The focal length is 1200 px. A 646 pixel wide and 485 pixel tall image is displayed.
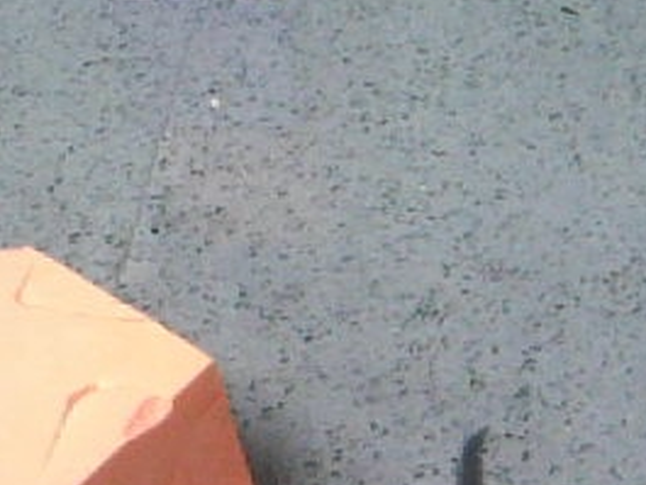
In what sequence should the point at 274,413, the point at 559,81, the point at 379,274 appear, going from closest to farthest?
the point at 274,413 < the point at 379,274 < the point at 559,81

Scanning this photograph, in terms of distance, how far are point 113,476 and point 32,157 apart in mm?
171

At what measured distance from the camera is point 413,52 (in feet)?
1.261

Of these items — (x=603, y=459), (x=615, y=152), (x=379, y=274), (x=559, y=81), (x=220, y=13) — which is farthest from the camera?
(x=220, y=13)

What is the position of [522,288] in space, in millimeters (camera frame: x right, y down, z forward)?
(52, 12, 310)

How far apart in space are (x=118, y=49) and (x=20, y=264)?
16.3 cm

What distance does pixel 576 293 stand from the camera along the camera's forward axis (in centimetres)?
30.7

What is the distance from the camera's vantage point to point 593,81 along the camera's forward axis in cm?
36.5

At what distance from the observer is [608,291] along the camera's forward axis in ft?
1.004

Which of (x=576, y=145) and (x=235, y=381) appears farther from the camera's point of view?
(x=576, y=145)

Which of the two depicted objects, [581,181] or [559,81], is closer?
[581,181]

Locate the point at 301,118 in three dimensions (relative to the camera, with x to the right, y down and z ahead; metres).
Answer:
(-0.006, -0.038, 0.368)

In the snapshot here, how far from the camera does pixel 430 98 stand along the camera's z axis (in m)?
0.367

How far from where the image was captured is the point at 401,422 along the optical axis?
286mm

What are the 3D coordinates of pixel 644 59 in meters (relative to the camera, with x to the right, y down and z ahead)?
(0.100, -0.057, 0.369)

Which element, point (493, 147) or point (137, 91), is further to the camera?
point (137, 91)

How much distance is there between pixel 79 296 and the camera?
246 mm

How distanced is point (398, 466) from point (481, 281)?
61mm

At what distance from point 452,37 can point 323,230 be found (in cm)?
9.2

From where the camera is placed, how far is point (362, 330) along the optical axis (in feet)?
1.008

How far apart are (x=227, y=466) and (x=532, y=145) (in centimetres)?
14.7

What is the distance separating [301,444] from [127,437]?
2.87 inches

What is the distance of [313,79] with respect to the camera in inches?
14.97
